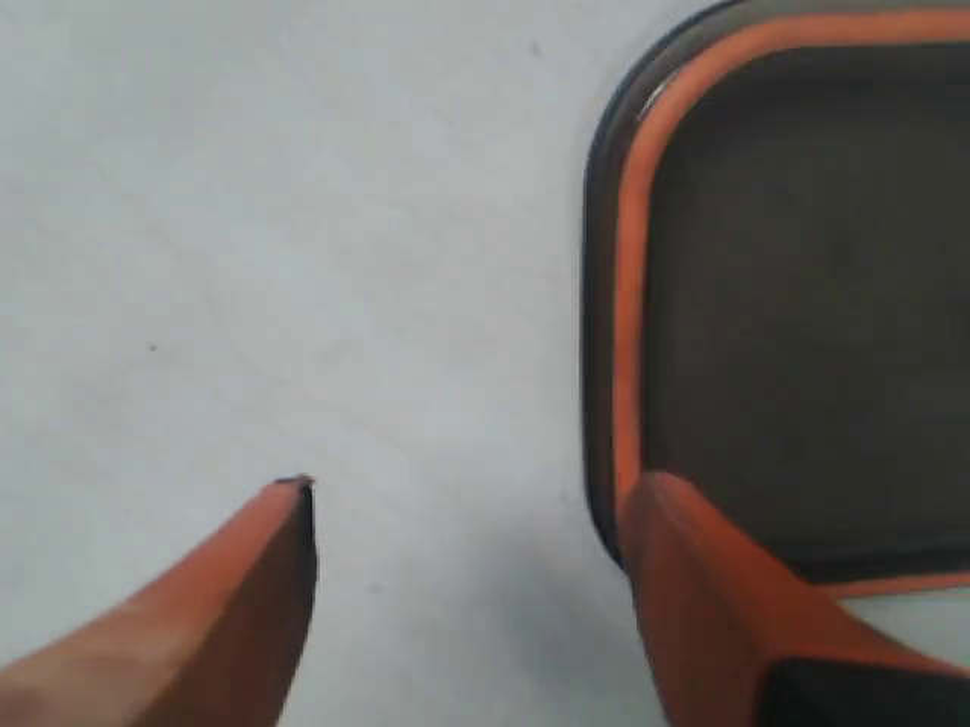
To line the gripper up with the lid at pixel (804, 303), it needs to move 77 millimetres right.
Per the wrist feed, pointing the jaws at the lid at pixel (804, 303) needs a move up.
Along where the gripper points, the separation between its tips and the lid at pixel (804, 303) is 67 millimetres.
